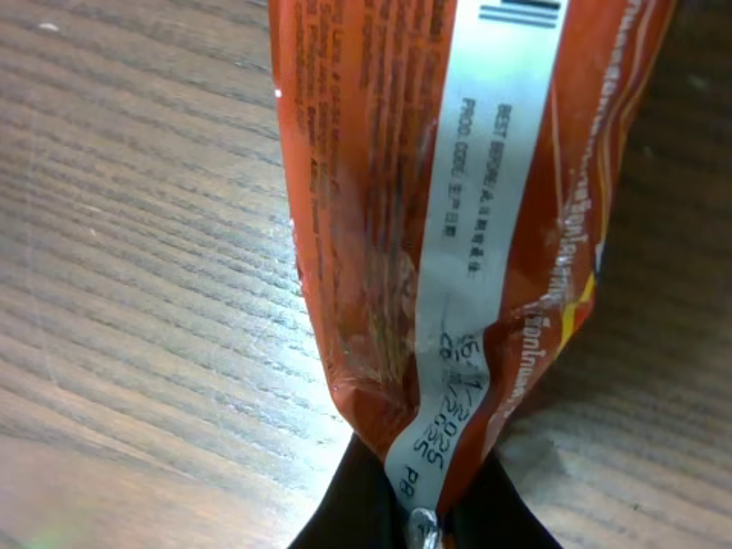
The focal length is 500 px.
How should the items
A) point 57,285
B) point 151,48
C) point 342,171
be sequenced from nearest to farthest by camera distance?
point 342,171 < point 151,48 < point 57,285

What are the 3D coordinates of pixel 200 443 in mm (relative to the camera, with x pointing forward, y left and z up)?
(120, 39, -40)

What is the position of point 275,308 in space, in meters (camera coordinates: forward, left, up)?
(0.097, 0.017, -0.007)

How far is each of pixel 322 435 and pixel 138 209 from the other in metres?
0.058

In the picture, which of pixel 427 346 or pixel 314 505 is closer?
pixel 427 346

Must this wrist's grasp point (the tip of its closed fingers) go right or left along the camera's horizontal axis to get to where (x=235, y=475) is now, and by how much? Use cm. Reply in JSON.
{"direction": "left", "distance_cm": 3.9}

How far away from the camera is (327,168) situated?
61mm

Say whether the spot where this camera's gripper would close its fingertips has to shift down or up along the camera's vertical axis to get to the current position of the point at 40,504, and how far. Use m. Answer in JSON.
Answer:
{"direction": "down", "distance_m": 0.033}

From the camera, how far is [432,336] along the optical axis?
0.064m

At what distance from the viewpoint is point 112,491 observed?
0.457ft

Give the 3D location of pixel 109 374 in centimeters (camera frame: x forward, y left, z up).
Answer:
(11.9, 5.9, -2.3)

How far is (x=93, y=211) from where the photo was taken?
0.100m

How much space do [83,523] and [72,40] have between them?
132mm

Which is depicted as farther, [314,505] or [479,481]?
[314,505]

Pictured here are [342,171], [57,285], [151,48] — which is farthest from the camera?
[57,285]

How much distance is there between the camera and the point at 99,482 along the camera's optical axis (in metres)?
0.139

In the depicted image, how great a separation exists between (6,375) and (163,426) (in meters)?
0.044

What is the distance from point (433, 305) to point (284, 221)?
37mm

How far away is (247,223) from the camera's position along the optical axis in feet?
0.298

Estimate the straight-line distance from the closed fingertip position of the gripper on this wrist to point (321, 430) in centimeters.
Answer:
2.1

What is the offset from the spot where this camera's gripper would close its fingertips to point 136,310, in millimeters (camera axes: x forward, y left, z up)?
(13, 56, 27)

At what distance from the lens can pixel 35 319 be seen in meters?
0.118

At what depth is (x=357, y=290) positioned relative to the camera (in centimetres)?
6.6

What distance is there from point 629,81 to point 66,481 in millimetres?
164

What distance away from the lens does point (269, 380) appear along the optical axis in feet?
0.345

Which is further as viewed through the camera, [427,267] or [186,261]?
[186,261]

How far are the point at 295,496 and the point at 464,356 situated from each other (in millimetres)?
75
